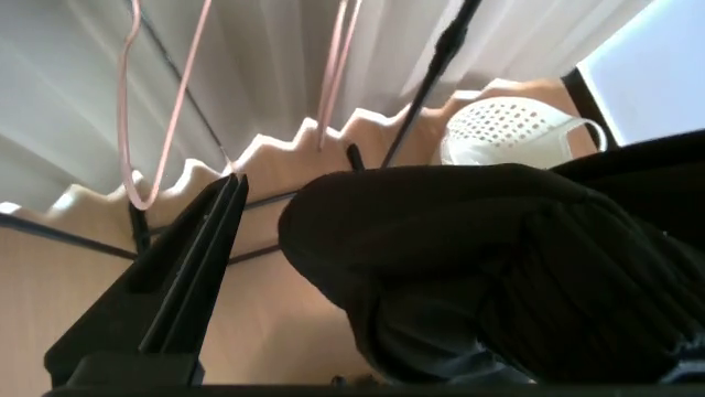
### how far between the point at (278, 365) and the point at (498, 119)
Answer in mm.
roughly 1068mm

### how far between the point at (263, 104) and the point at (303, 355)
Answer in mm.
roughly 775mm

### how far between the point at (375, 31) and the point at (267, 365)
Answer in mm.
roughly 1024mm

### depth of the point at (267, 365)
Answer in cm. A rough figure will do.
Roughly 111cm from the viewpoint.

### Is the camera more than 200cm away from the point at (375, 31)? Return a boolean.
False

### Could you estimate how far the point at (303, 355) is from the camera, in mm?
Estimated at 1128mm.

